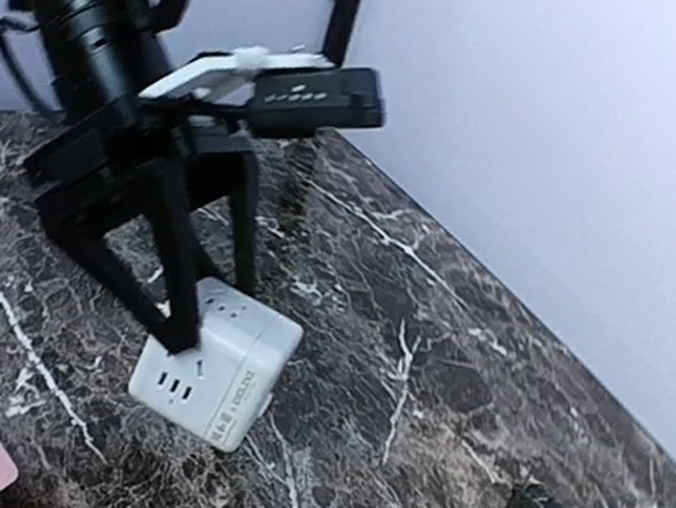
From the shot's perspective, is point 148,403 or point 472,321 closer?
point 148,403

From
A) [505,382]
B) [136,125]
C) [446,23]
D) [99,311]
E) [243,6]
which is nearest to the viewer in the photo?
[136,125]

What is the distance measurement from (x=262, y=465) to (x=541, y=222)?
0.42 meters

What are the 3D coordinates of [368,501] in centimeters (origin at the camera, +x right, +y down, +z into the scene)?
(2.3, 16.1, 36.7)

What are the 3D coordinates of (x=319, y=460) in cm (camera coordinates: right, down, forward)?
(-1.0, 13.8, 38.4)

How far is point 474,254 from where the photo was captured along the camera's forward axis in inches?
28.69

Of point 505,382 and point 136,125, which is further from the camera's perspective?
point 505,382

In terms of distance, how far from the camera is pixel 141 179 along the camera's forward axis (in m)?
0.21

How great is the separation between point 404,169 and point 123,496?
2.011 feet

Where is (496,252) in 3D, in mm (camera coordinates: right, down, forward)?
(190, -1, 698)

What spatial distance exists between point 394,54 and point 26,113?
0.52 metres

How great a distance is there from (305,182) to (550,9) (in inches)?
14.08

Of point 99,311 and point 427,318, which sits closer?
point 99,311

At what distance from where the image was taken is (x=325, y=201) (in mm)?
694

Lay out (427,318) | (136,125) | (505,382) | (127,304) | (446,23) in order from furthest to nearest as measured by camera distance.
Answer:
(446,23) → (427,318) → (505,382) → (127,304) → (136,125)

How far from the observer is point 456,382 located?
19.49 inches

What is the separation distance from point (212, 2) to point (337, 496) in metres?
0.69

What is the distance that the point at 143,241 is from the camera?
1.684 feet

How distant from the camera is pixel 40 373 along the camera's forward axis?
36.2cm

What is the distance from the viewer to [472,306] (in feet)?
1.97

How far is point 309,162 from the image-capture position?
77.8 centimetres

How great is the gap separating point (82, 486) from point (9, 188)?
347 millimetres

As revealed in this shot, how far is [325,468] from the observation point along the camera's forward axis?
0.38m
